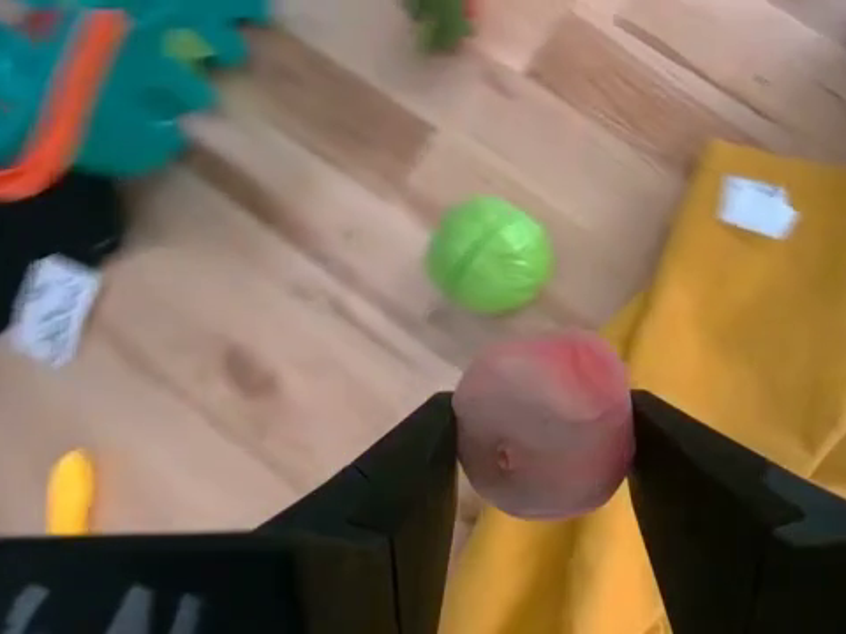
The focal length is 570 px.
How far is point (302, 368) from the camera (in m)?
0.279
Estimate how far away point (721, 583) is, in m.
0.068
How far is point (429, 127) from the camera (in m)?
0.278
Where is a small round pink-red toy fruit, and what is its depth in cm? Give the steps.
Pixel: (543, 428)
Edges: (535, 336), (554, 520)
Span in the image = √((554 - 535)² + (520 - 336)²) = 185 px
Physical span ≈ 3.1 cm
Depth = focal length · physical span / span in the image = 570 · 3.1 / 185 = 9.6 cm
